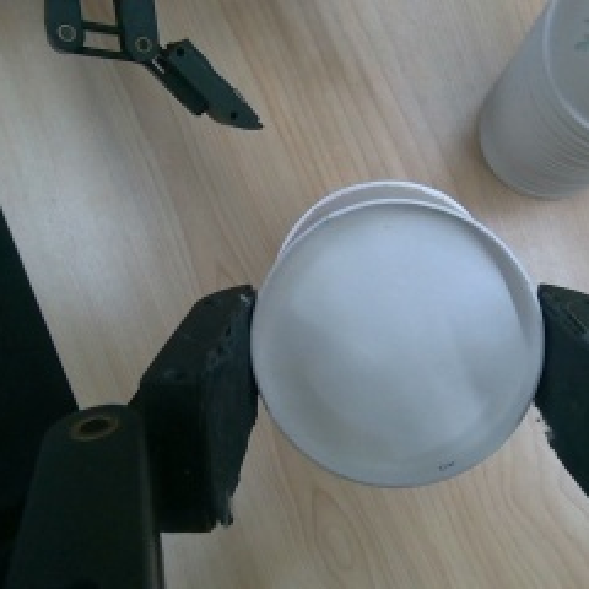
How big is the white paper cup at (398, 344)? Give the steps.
Actual size ≈ 5.0 cm
Opposite edges: (295, 241), (499, 445)
Size in the image = √((499 − 295)² + (445 − 241)²) = 288 px
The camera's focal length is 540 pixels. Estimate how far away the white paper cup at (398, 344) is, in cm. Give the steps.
Distance = focal length × actual size ÷ size in the image = 540 × 5.0 ÷ 288 = 9.4 cm
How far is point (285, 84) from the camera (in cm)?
28.4
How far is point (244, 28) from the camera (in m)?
0.28
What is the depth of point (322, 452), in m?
0.09
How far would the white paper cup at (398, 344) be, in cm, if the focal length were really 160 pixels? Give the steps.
Distance = focal length × actual size ÷ size in the image = 160 × 5.0 ÷ 288 = 2.8 cm
